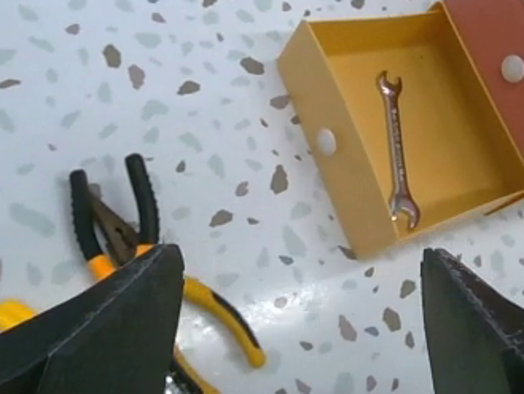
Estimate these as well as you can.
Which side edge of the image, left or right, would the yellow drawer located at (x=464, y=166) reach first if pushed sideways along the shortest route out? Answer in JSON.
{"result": "right"}
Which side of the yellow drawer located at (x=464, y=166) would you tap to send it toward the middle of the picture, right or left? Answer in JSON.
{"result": "right"}
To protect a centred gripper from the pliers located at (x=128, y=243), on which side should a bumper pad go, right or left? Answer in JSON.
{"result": "left"}
